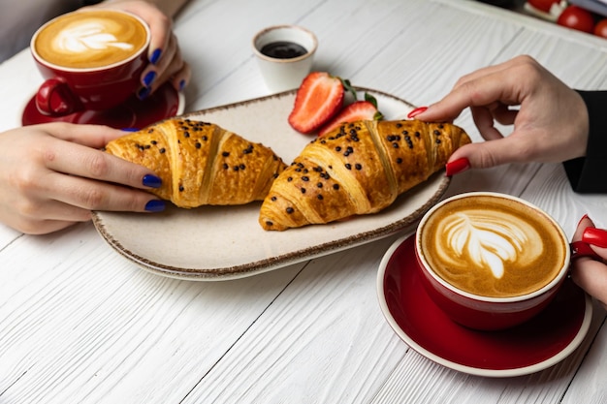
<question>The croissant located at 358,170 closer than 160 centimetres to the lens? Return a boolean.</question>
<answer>true</answer>
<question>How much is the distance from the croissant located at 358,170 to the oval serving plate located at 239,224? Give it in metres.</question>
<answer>0.098</answer>
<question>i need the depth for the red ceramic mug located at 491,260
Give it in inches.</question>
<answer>22.8</answer>
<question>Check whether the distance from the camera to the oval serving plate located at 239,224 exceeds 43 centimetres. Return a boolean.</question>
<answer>true</answer>
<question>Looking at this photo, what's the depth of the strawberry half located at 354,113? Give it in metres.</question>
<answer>0.737</answer>
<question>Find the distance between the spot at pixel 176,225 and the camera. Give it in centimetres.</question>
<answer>67.1</answer>
